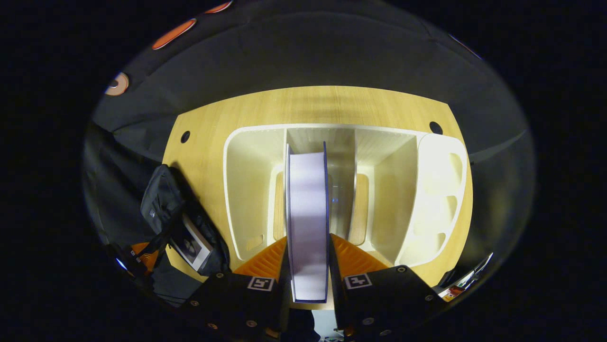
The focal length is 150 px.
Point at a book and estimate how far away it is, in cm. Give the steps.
Pixel: (307, 223)
Opposite edges: (286, 223), (328, 222)
Apparent size = √((328 - 286)² + (223 - 222)²) = 42 px
Actual size ≈ 4.0 cm
Distance from the camera = focal length × actual size / apparent size = 150 × 4.0 / 42 = 14.3 cm
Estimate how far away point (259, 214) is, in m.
0.288
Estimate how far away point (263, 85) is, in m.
0.346
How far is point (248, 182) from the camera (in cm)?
24.9
